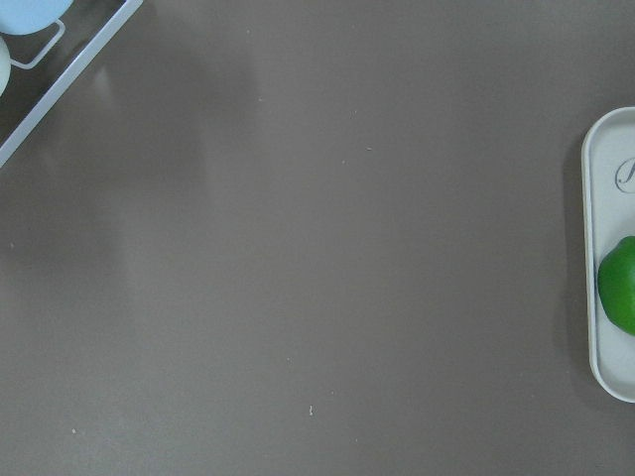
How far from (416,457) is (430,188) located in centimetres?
20.9

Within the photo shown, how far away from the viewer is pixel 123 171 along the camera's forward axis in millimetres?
350

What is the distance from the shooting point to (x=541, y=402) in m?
0.36

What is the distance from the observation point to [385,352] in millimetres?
355

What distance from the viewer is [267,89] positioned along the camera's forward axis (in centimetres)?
34.8

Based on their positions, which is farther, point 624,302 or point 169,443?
point 169,443

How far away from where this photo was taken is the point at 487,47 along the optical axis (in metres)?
0.35

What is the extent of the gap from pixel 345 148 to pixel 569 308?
0.21 meters

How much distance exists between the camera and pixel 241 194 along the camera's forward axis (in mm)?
350

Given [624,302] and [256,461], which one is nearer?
[624,302]

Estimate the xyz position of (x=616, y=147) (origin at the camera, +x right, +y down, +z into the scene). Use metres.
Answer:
(0.227, -0.070, 0.348)

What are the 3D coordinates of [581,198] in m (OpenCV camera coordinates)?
(0.201, -0.031, 0.350)

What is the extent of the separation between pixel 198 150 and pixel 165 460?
24.1 cm

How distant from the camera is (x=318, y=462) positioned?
35.7 centimetres

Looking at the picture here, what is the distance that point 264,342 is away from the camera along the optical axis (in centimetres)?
35.4

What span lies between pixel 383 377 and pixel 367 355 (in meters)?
0.02

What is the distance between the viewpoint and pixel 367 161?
0.35m

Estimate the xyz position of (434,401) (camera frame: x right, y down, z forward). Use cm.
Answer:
(9.0, 12.5, 35.6)

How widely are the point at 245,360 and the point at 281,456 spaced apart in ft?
0.26

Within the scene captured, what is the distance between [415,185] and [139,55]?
23.1 centimetres

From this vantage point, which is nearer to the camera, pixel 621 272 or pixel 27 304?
pixel 621 272
